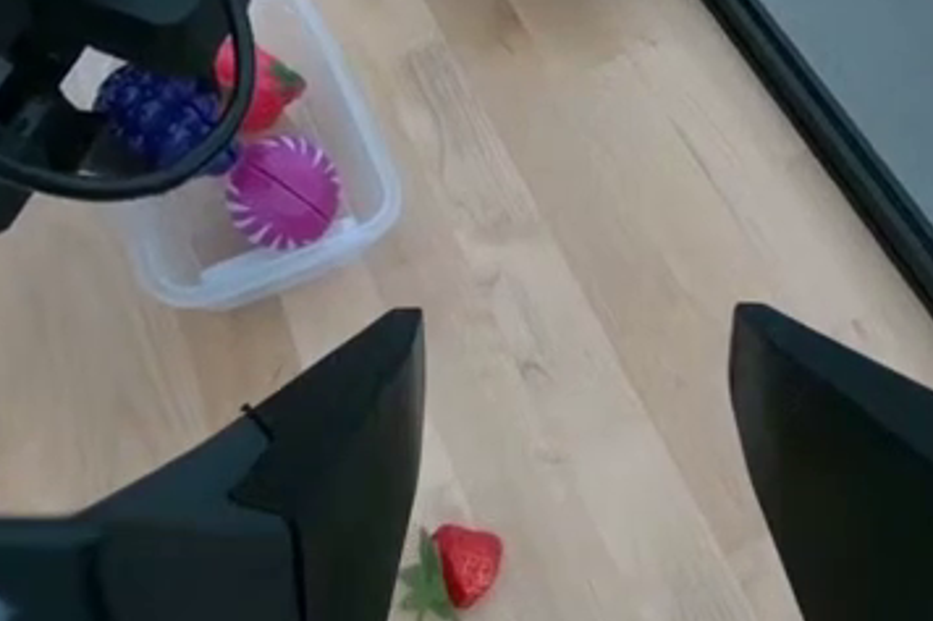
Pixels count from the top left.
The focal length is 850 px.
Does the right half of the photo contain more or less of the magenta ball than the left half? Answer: less
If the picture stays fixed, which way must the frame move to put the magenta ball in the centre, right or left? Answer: left
